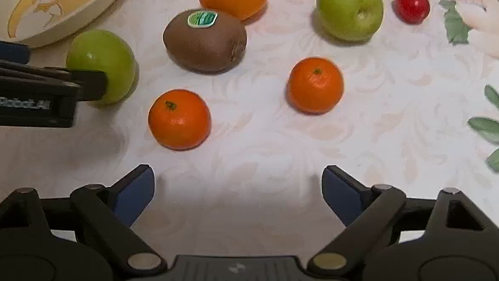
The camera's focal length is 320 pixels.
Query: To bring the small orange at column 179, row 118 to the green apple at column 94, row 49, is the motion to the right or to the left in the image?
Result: left
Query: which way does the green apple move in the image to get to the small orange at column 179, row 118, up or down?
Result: down
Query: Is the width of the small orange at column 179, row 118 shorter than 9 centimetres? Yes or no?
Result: yes
